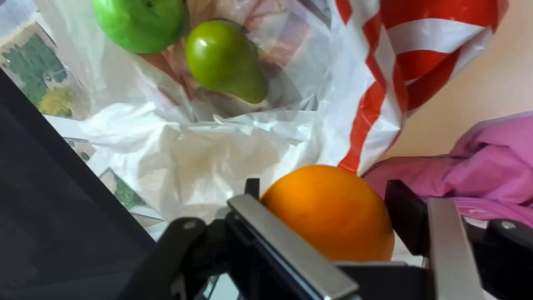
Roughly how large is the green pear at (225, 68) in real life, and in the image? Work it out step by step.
True size ≈ 7.3 cm
Opposite edges: (211, 20), (233, 95)
Size in the image = √((233 - 211)² + (95 - 20)²) = 78 px
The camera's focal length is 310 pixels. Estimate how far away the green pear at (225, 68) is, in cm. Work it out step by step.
Distance = focal length × true size / size in the image = 310 × 7.3 / 78 = 29.0 cm
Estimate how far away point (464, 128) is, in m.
0.309
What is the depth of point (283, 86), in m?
0.340
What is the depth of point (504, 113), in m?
0.289
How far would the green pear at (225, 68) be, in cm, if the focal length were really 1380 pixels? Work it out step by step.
Distance = focal length × true size / size in the image = 1380 × 7.3 / 78 = 129.2 cm
